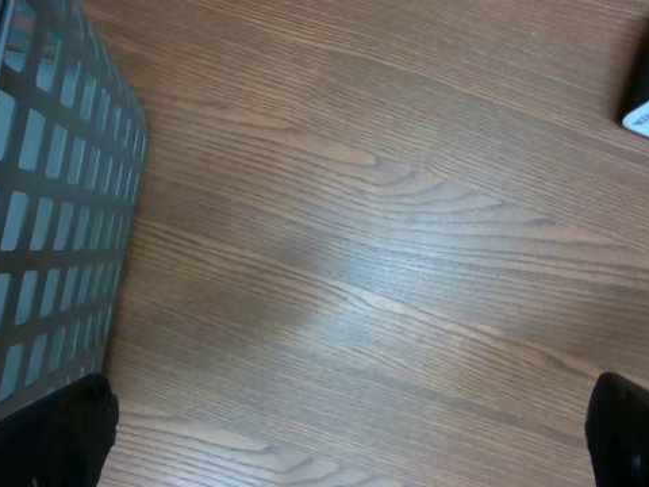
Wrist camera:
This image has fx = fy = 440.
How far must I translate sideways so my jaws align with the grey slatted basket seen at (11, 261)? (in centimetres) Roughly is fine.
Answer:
Something like 13 cm left.
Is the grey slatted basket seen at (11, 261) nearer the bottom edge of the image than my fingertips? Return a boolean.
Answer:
False.
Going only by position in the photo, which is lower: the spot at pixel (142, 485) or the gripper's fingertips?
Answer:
The spot at pixel (142, 485) is lower in the photo.
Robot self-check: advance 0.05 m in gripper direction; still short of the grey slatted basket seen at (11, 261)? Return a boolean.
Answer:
True
